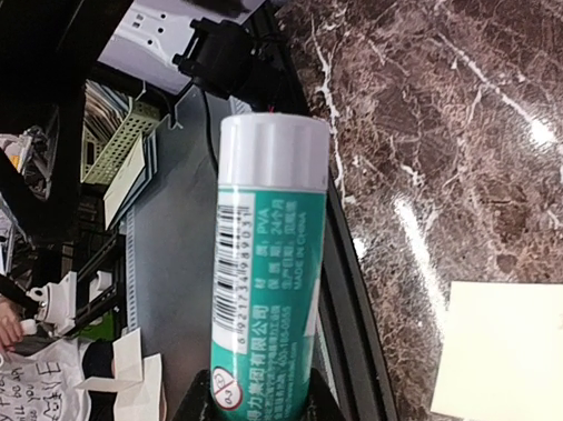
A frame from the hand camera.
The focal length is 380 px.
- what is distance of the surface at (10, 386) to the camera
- 0.675 m
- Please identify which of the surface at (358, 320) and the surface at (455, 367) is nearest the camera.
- The surface at (455, 367)
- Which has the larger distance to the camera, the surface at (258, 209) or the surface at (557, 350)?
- The surface at (557, 350)
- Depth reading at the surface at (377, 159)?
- 0.371 m
